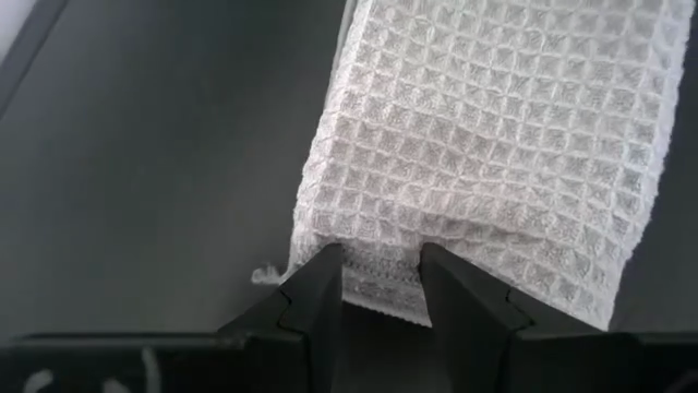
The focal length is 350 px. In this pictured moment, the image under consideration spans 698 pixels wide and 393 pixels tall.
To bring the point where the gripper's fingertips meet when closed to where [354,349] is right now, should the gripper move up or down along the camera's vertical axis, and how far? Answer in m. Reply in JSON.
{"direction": "down", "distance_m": 0.030}

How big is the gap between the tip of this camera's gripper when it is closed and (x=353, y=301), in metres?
0.016

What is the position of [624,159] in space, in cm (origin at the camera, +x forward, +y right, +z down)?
(10.5, 8.2, -1.2)

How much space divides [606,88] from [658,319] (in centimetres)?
7.3

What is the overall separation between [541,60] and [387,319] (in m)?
0.097

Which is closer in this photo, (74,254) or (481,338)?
(481,338)

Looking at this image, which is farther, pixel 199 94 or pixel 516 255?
pixel 199 94

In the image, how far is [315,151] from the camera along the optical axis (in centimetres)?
11.0

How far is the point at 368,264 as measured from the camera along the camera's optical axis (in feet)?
0.353

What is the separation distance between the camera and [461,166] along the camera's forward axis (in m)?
0.111

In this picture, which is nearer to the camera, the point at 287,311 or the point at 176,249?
the point at 287,311

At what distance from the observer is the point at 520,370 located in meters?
0.056

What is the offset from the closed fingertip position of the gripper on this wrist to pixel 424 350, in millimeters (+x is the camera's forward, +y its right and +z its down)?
(4, 13, 29)

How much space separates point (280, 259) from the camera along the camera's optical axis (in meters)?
0.120

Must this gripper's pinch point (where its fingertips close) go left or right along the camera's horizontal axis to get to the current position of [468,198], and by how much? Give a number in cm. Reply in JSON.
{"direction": "right", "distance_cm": 2.6}

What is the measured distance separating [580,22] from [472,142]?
0.051 meters

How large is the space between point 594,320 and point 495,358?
60mm

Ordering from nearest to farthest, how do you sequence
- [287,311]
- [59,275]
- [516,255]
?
[287,311] < [516,255] < [59,275]

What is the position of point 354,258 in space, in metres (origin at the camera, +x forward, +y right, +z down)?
(0.107, 0.001, 0.017)

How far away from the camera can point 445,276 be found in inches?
3.38

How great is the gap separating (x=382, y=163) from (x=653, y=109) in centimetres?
8.3

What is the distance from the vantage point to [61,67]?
13.3 cm

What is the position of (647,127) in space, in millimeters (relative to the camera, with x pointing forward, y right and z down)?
(104, 88, -22)

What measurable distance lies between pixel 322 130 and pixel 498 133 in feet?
0.184

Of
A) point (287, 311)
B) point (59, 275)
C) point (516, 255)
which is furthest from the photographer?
point (59, 275)

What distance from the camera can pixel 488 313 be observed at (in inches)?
2.59

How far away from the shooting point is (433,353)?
0.113 metres
